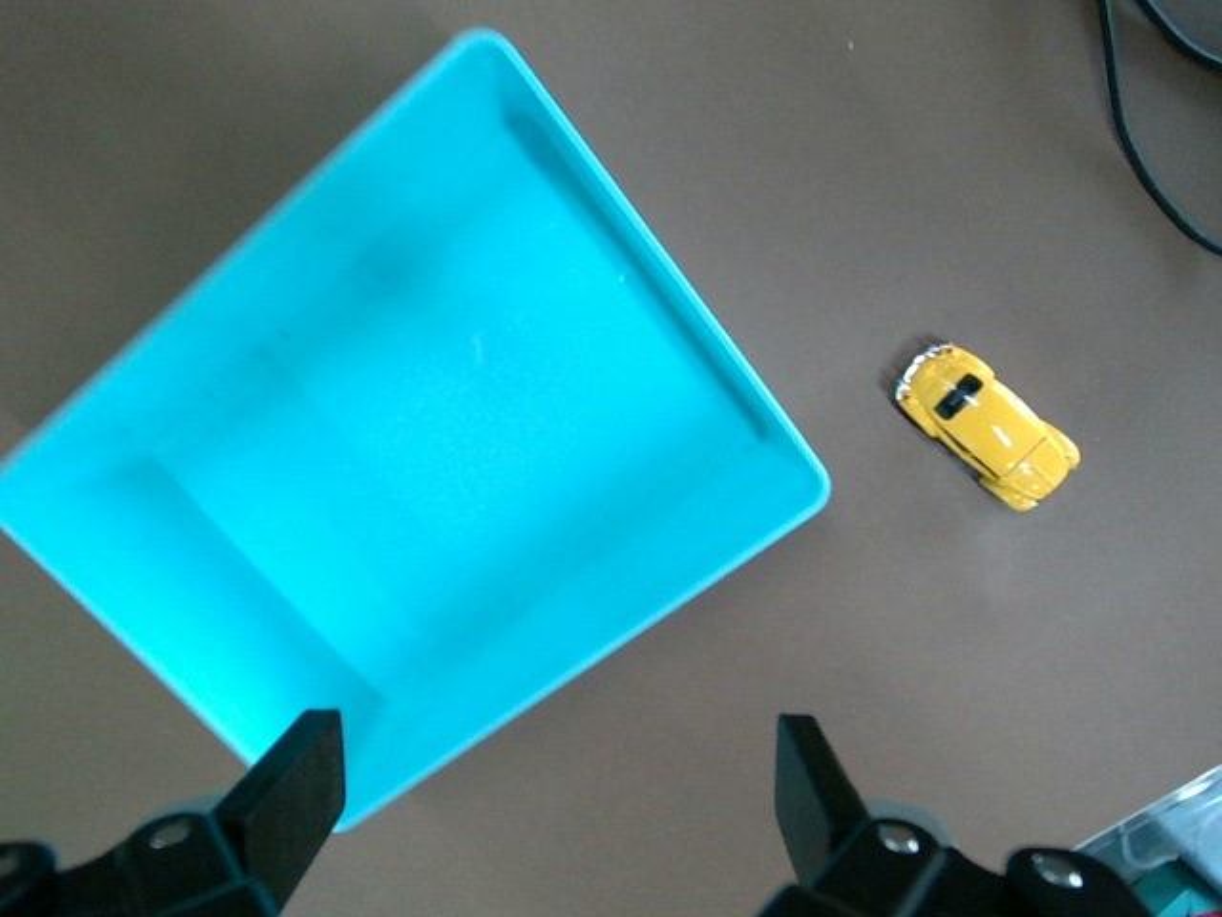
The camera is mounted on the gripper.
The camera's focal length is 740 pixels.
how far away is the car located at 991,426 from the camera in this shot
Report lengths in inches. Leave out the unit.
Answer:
15.0
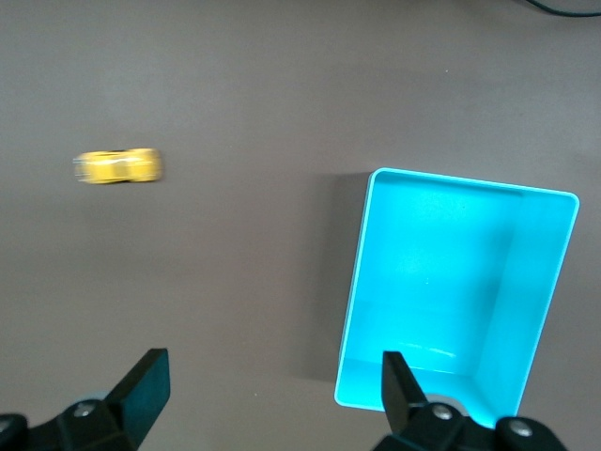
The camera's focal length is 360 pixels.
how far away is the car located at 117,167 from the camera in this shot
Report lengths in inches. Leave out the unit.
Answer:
20.5
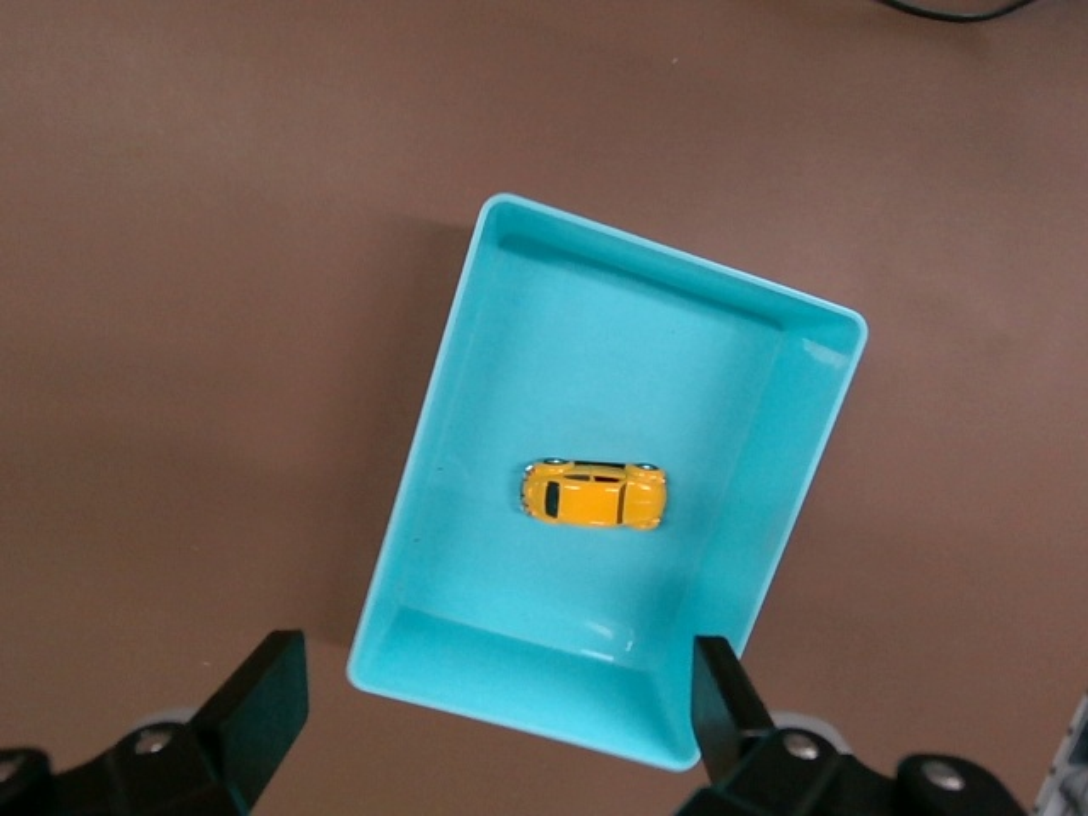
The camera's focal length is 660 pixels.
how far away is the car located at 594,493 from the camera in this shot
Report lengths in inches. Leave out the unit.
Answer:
18.3
